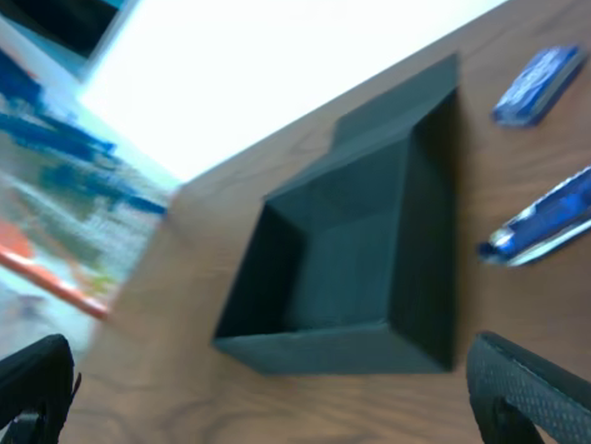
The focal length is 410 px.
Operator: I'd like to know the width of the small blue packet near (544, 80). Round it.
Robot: approximately 4 centimetres
